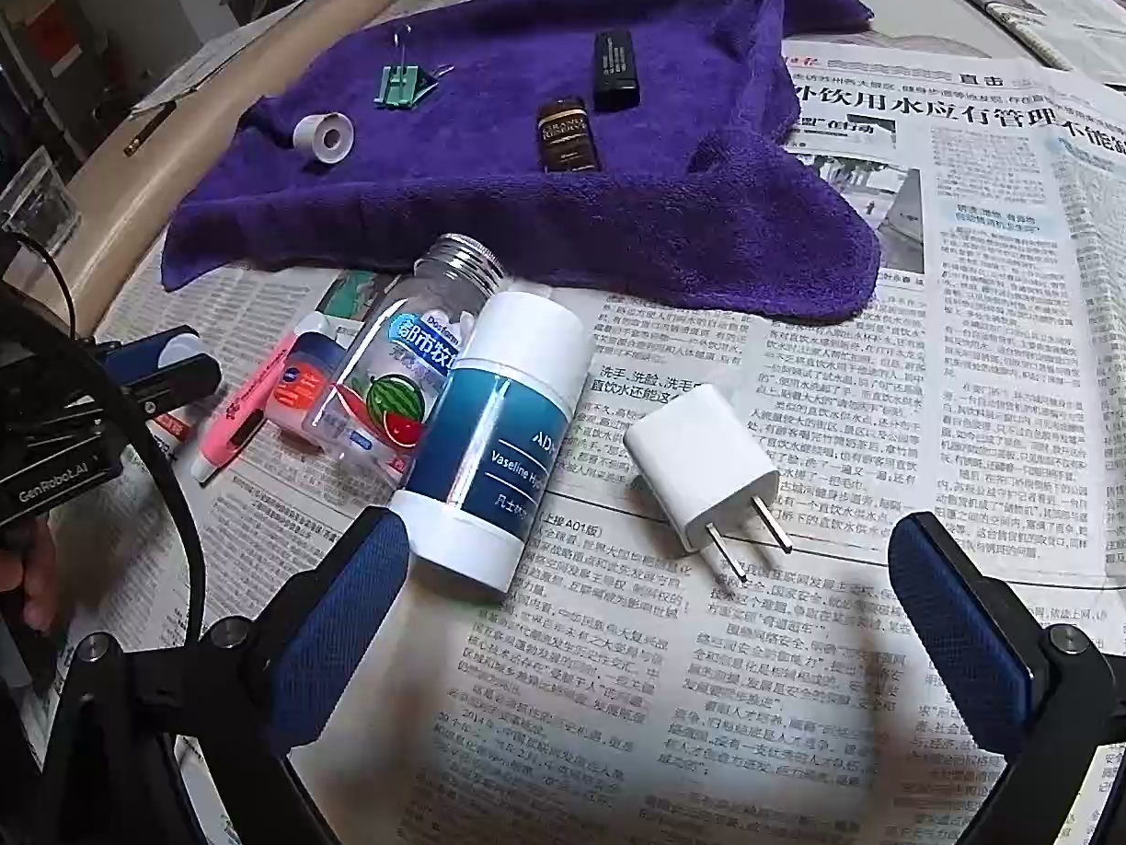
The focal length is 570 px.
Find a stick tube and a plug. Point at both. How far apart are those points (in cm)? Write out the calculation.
Stick tube: at (501, 431), depth ≈ 13.2 cm
Plug: at (701, 468), depth ≈ 12.5 cm
Difference across the image ≈ 4.8 cm
Depth difference = 13.2 − 12.5 = 0.7 cm
Distance = √(difference across the image² + depth difference²) = √(4.8² + 0.7²) = 4.9 cm
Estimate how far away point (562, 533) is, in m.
0.148
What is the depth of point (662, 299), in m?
0.186
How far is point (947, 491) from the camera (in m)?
0.134
